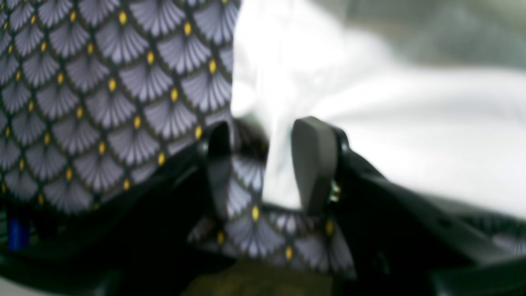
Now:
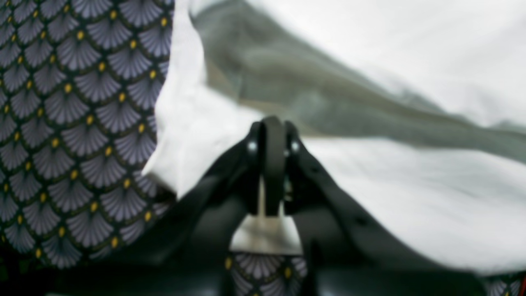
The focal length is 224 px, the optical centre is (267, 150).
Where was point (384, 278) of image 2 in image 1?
on the gripper
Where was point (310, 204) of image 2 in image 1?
on the gripper
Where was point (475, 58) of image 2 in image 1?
out of view
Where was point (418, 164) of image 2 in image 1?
out of view
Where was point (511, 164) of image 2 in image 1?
out of view
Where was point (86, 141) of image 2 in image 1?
[147, 74]
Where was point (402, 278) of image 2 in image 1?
on the gripper
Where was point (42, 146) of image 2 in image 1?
[96, 81]
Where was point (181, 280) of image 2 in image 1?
on the gripper
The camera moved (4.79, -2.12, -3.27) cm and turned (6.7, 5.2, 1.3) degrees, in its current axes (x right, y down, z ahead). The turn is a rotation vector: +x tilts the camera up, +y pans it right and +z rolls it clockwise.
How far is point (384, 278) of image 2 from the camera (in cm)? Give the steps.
Match in image 1: it moves with the camera, so can't triangulate
Estimated depth ≈ 3.9 cm
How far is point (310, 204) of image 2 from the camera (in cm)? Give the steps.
Match in image 1: it moves with the camera, so can't triangulate
Estimated depth ≈ 8.3 cm
